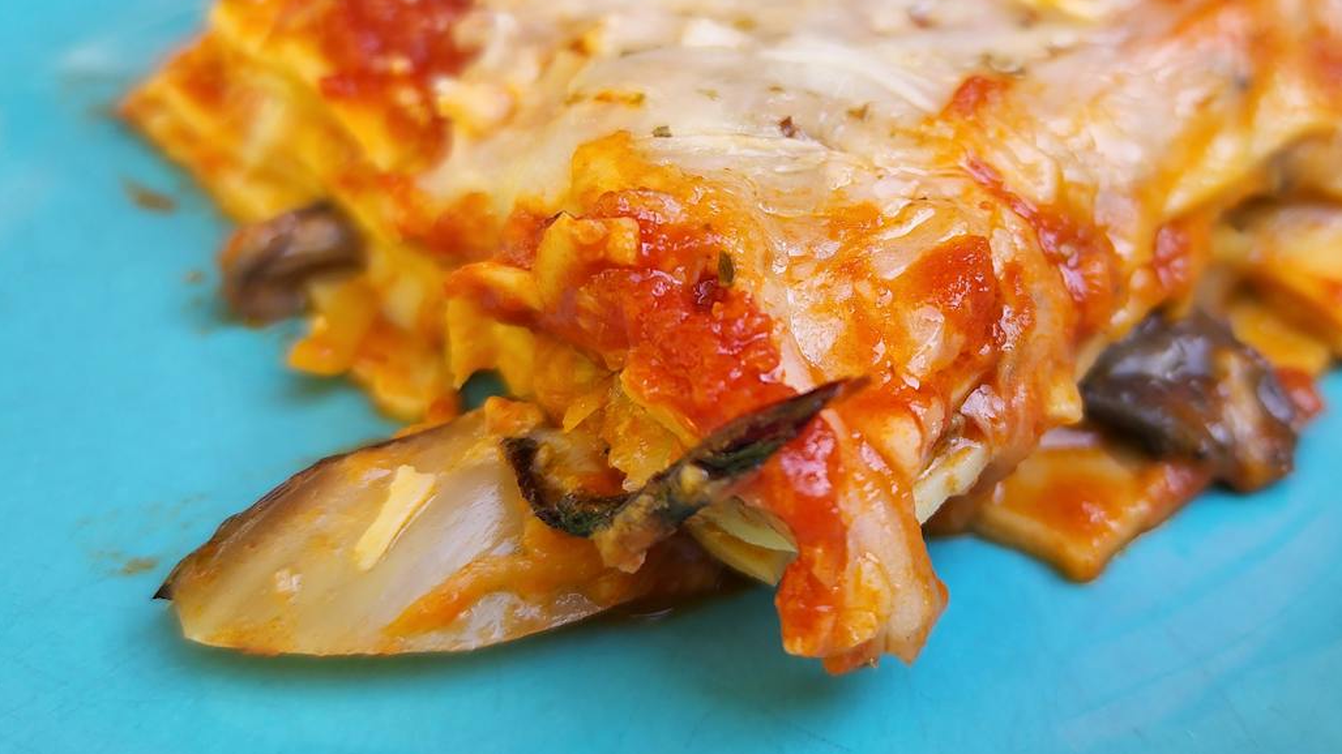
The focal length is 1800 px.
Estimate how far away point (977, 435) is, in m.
0.13
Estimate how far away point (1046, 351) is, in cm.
13.6
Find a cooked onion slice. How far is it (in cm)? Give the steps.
Location: (411, 556)
Edges: (162, 583), (693, 544)
Span in pixels = √((693 − 162)² + (583 − 544)²) = 532 px
Real span ≈ 3.8 cm
Distance = focal length × real span ÷ span in pixels = 1800 × 3.8 ÷ 532 = 12.9 cm
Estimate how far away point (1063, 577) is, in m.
0.14
